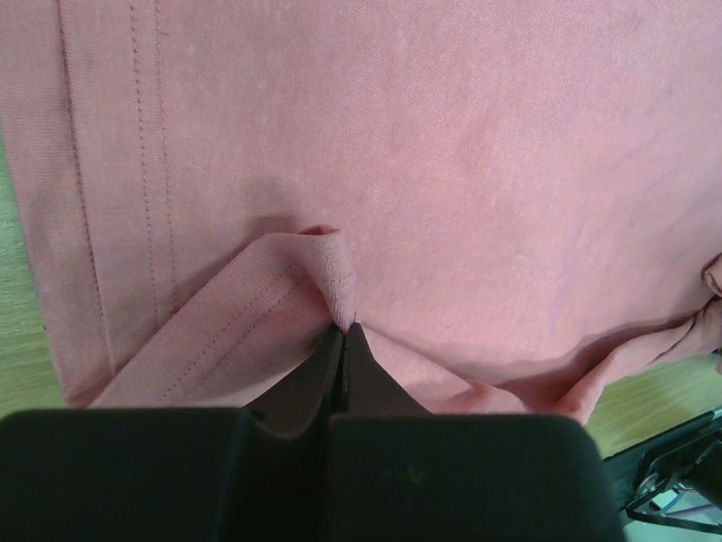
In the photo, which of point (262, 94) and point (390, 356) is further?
point (390, 356)

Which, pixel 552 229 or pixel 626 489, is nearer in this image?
pixel 552 229

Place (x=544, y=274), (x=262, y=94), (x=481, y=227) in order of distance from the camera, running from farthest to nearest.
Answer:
(x=544, y=274) > (x=481, y=227) > (x=262, y=94)

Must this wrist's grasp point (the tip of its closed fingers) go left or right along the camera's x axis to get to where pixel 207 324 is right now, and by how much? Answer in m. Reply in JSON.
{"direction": "left", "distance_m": 0.044}

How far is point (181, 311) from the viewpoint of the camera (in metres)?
0.14

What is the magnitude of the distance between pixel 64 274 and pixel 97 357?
30 mm

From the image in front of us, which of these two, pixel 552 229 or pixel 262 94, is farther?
pixel 552 229

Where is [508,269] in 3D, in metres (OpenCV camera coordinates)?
(0.066, -0.003, 0.203)

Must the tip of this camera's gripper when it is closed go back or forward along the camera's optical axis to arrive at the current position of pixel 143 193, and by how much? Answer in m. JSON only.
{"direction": "back", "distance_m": 0.026}

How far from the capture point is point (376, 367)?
10.2 centimetres

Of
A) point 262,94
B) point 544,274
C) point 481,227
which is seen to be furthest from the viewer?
point 544,274

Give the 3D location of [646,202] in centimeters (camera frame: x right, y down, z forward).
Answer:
(14.7, -3.8, 22.7)

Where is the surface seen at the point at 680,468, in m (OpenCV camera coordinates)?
(0.320, 0.193, 0.441)

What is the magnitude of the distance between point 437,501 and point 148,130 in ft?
0.40

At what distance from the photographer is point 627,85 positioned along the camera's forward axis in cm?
18.5

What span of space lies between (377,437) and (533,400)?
0.26 metres

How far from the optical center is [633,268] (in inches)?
9.82

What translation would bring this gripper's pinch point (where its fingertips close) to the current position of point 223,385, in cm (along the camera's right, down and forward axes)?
(-4.2, 1.9, 0.3)

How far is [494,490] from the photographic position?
3.0cm

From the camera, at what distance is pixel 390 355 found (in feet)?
0.62

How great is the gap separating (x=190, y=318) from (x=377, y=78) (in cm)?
9.6

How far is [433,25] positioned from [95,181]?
110mm

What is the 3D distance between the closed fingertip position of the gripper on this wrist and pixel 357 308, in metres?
0.03

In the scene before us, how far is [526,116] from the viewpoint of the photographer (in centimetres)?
16.9

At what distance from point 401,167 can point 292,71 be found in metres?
0.05

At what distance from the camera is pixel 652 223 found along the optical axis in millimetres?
238

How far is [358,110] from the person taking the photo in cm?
14.0
